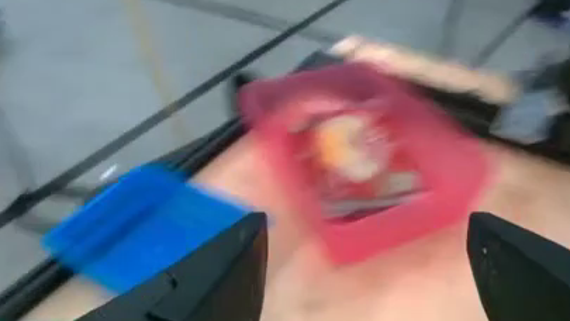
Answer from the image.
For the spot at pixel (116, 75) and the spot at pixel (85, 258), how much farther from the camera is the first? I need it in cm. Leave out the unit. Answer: 198.5
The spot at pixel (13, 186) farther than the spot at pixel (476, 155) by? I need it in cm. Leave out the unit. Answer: 132.4
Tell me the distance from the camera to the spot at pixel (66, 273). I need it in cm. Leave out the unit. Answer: 41.9
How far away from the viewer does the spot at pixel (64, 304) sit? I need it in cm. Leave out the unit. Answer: 40.2
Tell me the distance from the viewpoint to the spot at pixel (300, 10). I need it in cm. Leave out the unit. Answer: 299.5
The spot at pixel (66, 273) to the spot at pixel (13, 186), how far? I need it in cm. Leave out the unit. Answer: 156.5
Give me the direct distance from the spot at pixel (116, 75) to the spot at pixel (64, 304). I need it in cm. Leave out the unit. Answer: 216.1
